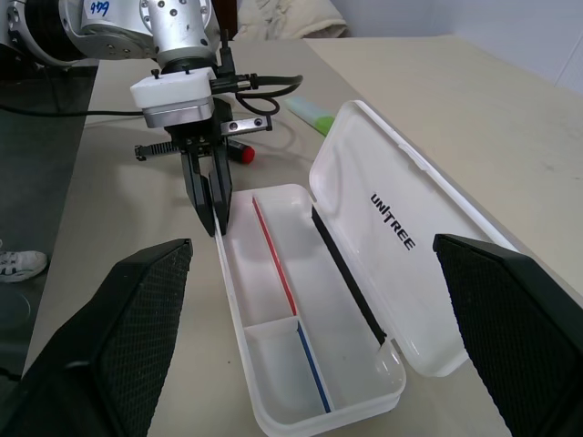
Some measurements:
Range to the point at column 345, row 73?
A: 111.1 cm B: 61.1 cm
B
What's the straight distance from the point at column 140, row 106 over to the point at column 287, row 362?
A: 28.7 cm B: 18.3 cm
B
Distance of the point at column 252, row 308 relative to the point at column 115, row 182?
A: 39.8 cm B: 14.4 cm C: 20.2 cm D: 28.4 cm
C
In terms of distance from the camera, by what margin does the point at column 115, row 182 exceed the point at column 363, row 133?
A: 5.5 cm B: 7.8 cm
B
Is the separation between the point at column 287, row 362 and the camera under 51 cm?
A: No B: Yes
B
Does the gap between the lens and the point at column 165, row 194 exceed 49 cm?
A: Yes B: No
B
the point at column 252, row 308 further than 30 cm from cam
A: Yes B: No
B
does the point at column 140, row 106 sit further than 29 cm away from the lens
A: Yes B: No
B
